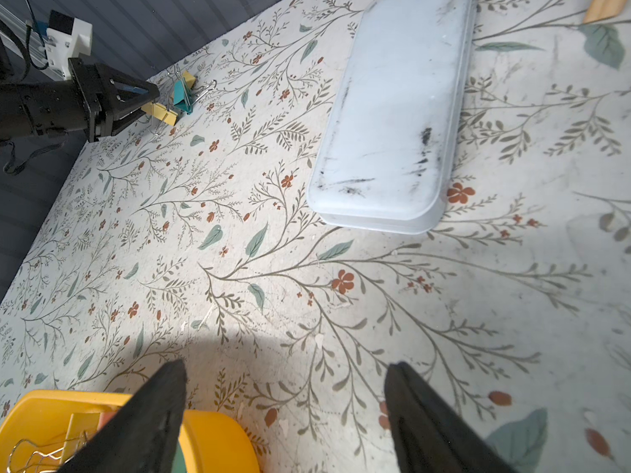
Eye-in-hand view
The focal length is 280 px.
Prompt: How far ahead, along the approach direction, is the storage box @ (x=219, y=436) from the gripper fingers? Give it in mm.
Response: 26mm

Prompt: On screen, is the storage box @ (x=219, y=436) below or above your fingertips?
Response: Below

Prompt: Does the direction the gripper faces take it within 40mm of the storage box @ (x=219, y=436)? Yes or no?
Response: No

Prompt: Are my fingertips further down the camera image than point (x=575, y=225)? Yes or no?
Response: Yes

